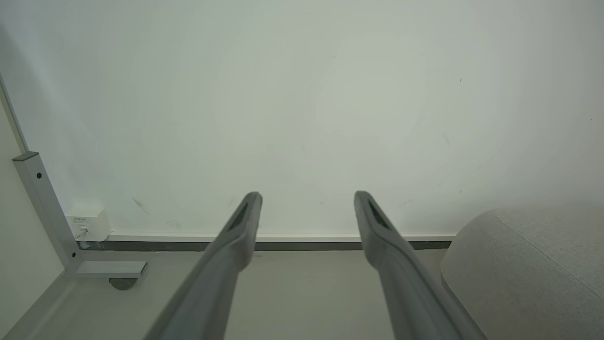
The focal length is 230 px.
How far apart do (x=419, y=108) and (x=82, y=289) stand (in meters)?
1.047

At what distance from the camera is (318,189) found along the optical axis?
713 mm

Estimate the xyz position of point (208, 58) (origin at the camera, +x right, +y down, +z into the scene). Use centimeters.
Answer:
(-21.8, -28.3, 52.3)

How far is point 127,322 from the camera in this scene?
53.5cm

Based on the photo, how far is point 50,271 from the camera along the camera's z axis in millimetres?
498

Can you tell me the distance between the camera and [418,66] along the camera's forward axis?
22.94 inches

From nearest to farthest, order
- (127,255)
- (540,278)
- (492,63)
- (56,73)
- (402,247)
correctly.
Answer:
1. (402,247)
2. (540,278)
3. (56,73)
4. (492,63)
5. (127,255)

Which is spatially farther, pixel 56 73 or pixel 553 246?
pixel 56 73

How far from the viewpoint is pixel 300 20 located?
20.11 inches

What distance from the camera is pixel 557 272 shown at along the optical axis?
1.263 feet

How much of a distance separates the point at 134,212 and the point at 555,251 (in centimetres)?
102.1

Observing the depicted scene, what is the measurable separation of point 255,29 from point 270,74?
0.100 metres

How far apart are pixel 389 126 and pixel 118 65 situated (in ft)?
2.264

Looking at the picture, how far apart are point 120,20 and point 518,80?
1020mm

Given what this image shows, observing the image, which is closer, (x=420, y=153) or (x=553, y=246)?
(x=553, y=246)

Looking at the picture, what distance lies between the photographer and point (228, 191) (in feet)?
2.228

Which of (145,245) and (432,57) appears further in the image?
(145,245)

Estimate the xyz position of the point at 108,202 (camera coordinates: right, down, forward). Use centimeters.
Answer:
(-56.8, 6.4, 65.0)

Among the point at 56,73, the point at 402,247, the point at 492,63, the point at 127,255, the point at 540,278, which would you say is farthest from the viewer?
the point at 127,255

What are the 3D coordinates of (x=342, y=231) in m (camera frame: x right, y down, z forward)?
(0.139, 0.177, 0.804)

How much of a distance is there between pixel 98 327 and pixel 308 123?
0.718 metres

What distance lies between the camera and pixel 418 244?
2.834 ft

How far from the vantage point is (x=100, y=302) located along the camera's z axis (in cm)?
56.7
